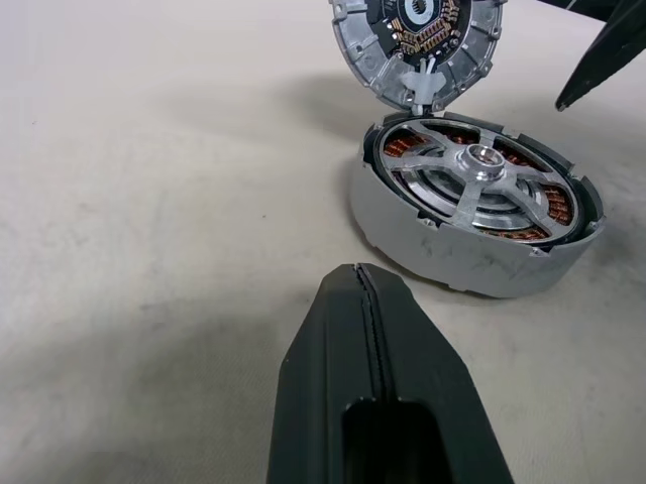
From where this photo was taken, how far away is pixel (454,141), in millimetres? The camera is 172 millimetres from pixel (454,141).
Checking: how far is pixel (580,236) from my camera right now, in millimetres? It's 137 millimetres away.
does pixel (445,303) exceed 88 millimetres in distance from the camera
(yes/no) yes
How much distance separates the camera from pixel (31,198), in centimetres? The camera is 14.7 centimetres from pixel (31,198).
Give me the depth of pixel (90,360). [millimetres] I'd estimate 106 millimetres.
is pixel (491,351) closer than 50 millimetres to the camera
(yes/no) no
